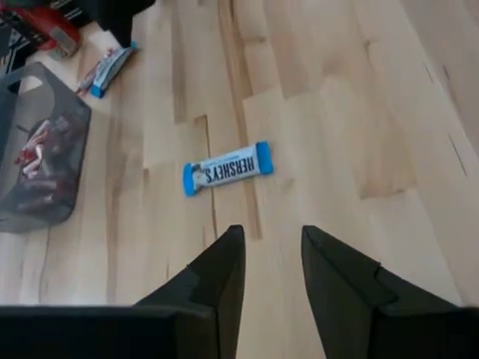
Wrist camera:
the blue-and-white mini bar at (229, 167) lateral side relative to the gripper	left
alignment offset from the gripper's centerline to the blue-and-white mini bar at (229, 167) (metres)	left by 0.026, down by 0.038
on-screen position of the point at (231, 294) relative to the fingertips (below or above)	below
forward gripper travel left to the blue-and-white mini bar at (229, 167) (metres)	0.203
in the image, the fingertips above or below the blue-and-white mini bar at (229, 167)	below
